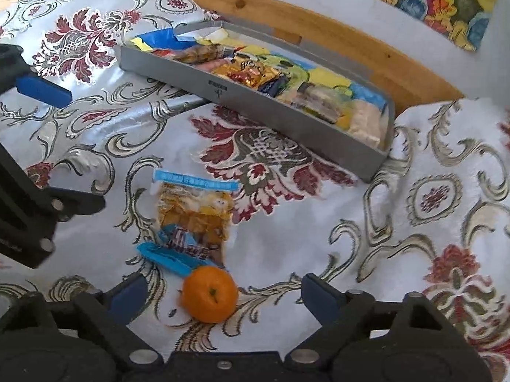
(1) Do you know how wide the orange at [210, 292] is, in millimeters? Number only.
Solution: 36
